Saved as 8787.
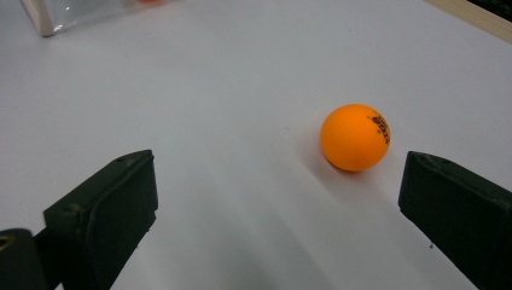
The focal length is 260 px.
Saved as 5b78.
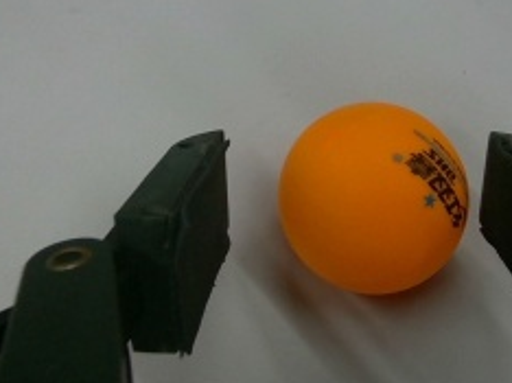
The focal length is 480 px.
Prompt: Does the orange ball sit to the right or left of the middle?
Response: Right.

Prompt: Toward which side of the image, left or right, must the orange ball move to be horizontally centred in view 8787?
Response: Left.

